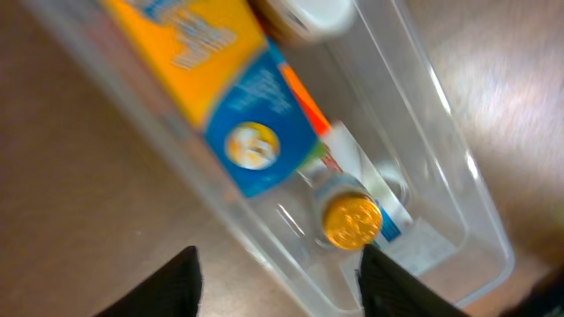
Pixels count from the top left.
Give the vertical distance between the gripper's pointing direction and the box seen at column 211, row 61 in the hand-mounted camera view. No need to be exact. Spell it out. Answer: five centimetres up
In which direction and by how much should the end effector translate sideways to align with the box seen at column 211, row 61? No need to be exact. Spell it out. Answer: three centimetres left
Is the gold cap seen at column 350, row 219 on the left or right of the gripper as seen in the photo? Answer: right
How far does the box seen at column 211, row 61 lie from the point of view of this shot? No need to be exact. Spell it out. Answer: fourteen centimetres
